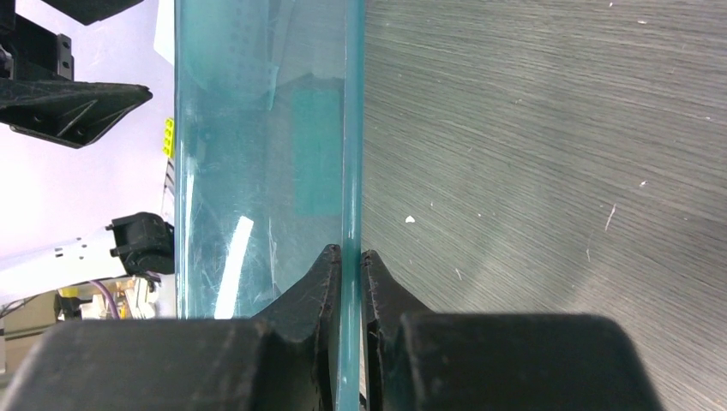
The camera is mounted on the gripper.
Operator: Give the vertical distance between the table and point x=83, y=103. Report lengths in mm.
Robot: 220 millimetres.
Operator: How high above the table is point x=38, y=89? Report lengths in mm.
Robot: 246 millimetres.
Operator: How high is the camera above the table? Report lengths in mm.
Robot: 259 millimetres.
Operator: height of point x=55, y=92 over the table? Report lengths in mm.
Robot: 237 millimetres.
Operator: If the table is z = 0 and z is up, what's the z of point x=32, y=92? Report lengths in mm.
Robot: 249 millimetres.
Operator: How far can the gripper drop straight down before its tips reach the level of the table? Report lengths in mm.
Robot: 159 millimetres.
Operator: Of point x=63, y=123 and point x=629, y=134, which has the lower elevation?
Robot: Point x=629, y=134.
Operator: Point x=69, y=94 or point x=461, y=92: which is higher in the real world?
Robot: Point x=69, y=94.
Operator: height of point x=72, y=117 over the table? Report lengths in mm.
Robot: 226 millimetres.
